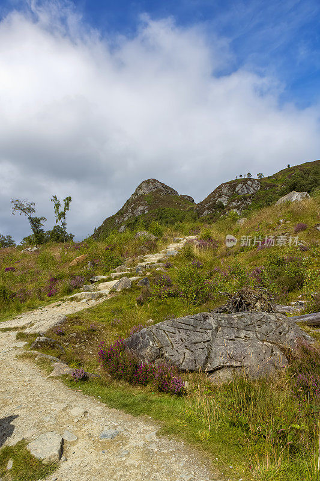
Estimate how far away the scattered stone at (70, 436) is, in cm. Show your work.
Endpoints: (63, 432), (76, 439)
Actual span ≈ 23.9 cm
Span in the image = √((76 - 63)² + (439 - 432)²) = 15 px
Focal length ≈ 220 px
Depth = focal length · actual span / span in the image = 220 · 23.9 / 15 = 350.5 cm
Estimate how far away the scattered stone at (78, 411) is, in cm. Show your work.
Endpoints: (69, 411), (87, 411)
Actual span ≈ 32.8 cm
Span in the image = 87 - 69 = 18 px
Depth = focal length · actual span / span in the image = 220 · 32.8 / 18 = 400.9 cm
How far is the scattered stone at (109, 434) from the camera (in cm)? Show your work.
Endpoints: (100, 434), (118, 434)
Actual span ≈ 29.8 cm
Span in the image = 118 - 100 = 18 px
Depth = focal length · actual span / span in the image = 220 · 29.8 / 18 = 364.2 cm
